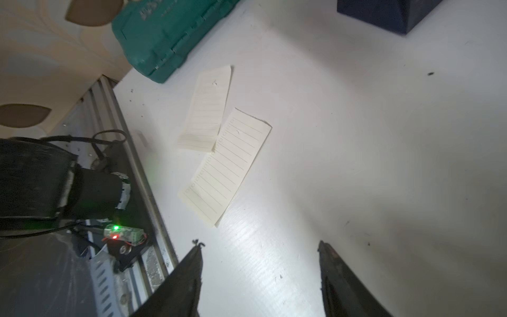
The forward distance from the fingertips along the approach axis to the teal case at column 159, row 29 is 29.9 centimetres.
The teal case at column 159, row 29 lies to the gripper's left.
